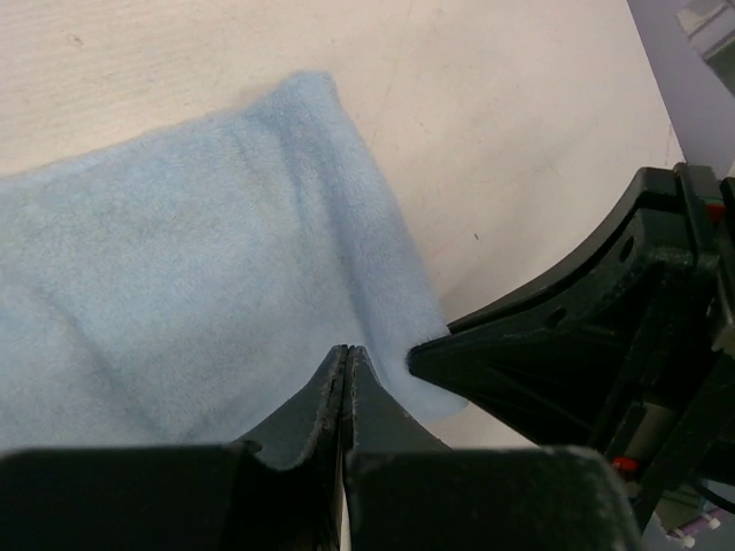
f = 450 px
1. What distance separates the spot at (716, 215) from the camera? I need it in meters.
Approximately 0.126 meters.
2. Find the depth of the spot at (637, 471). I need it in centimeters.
Approximately 14.8 centimeters.
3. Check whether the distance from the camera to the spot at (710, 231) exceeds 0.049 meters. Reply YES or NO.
YES.
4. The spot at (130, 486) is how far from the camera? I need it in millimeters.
Approximately 31 millimeters.
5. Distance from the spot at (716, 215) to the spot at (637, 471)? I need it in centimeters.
Approximately 8.6 centimeters.
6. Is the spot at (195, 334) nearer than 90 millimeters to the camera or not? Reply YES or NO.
NO.
